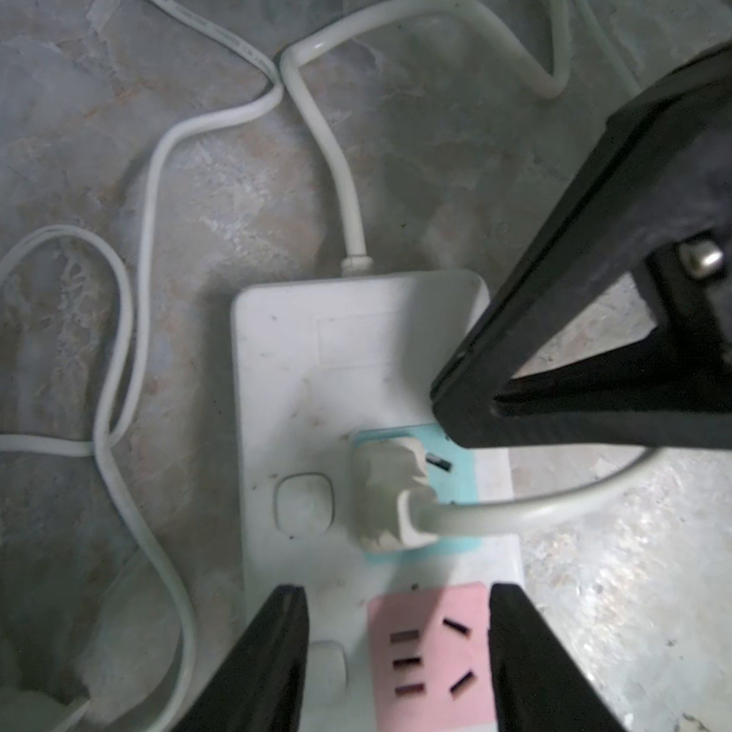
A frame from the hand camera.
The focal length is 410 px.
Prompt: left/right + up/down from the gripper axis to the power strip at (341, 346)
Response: It's 1.7 centimetres left and 3.9 centimetres up.

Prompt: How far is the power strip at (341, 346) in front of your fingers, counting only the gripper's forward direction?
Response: About 4.8 centimetres, forward only.

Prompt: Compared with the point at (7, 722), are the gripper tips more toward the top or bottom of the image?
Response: The gripper tips are nearer the top of the image than the point at (7, 722).

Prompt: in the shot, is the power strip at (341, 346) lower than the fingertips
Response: No.

